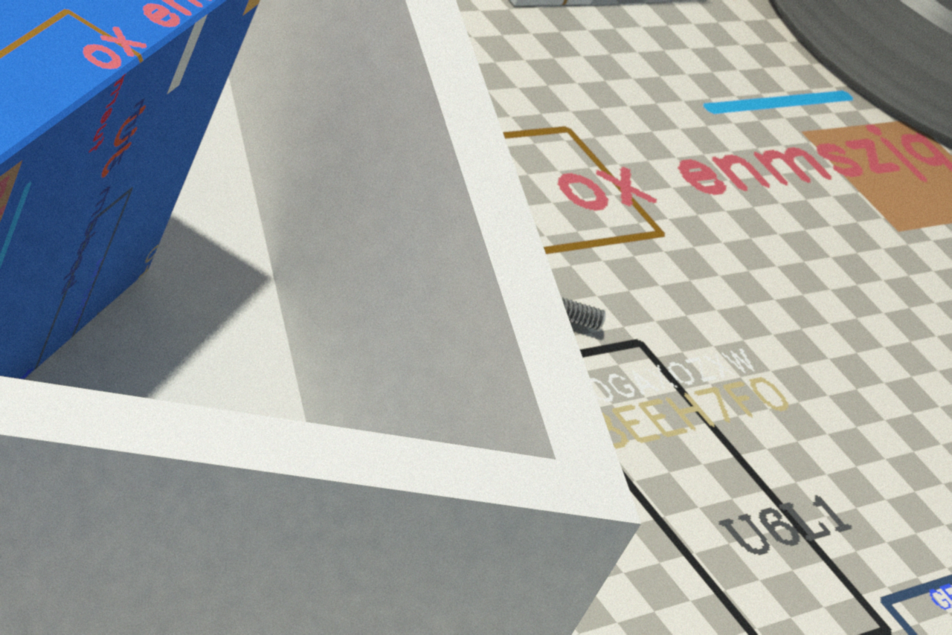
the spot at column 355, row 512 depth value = 13.1in
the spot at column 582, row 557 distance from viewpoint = 13.8in
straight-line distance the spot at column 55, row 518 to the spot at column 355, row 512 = 1.7in
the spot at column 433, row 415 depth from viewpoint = 15.6in
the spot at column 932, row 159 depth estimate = 25.3in
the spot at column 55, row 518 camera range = 12.7in
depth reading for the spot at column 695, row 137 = 23.6in
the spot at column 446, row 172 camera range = 16.0in
